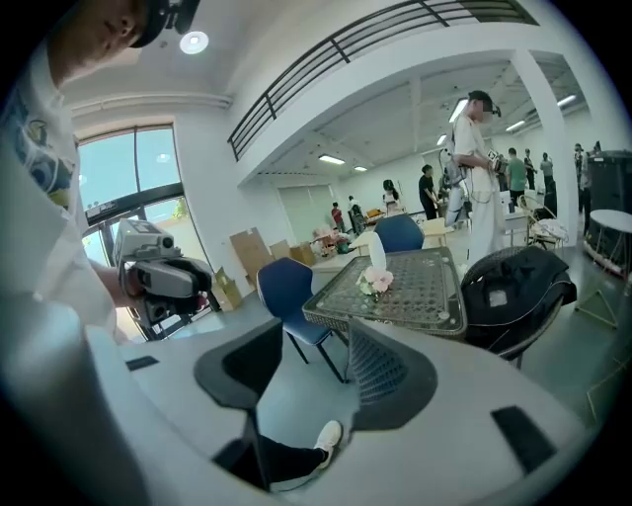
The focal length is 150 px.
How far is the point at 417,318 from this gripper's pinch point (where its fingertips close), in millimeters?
453

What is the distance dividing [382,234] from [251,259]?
2.735 metres

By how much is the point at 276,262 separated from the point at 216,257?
2418 mm

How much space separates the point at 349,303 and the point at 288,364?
3.222 feet

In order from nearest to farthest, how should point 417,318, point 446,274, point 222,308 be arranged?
1. point 417,318
2. point 446,274
3. point 222,308

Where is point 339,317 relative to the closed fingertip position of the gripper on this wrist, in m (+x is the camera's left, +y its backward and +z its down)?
(-0.098, -0.418, 0.204)

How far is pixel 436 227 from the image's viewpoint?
62.64 inches

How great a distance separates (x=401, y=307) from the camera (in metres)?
0.458

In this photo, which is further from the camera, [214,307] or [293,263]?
[214,307]

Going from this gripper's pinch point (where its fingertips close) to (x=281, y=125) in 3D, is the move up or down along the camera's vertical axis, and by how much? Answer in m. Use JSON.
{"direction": "up", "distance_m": 2.047}

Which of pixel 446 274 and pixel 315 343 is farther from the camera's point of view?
pixel 315 343

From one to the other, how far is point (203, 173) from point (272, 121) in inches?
71.85

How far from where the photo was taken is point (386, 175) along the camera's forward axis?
565.0 centimetres

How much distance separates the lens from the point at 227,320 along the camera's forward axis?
7.167 feet

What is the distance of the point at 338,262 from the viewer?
3.644 m

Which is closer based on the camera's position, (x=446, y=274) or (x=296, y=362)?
(x=446, y=274)

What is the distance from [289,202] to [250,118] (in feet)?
8.464

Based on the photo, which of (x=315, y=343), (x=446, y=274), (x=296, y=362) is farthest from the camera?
(x=296, y=362)

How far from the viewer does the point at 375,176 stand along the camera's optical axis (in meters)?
5.864

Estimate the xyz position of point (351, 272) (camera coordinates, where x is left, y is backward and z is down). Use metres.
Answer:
(-0.223, -0.899, 0.143)

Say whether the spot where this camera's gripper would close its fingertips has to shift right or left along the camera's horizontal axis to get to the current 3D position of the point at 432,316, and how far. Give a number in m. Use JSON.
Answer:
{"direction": "right", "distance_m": 0.361}

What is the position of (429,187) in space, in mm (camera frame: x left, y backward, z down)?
(-2869, -3046, -1556)

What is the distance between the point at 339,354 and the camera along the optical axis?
1055 mm

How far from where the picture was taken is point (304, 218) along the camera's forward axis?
5.000 meters

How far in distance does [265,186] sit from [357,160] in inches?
140.43

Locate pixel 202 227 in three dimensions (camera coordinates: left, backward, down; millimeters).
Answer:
(2299, -2618, -437)

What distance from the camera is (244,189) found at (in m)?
3.352
